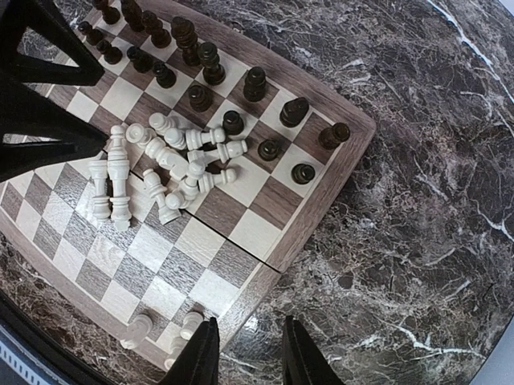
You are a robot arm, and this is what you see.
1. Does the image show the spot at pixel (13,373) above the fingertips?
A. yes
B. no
B
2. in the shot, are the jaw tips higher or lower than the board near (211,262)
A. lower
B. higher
A
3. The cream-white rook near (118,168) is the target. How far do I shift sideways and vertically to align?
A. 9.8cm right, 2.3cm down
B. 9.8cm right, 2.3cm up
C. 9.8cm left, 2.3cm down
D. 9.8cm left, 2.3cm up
D
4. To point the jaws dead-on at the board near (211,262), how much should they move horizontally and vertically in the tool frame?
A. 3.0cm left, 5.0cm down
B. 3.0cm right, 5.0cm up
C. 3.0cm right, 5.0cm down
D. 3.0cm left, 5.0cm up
A
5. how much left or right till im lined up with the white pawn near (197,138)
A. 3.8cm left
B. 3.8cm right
A
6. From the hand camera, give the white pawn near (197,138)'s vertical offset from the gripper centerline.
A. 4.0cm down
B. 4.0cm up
B
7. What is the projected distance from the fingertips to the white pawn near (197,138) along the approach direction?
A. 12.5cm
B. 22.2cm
A
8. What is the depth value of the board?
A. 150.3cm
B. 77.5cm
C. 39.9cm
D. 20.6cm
D
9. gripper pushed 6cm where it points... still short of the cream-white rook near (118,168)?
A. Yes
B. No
A
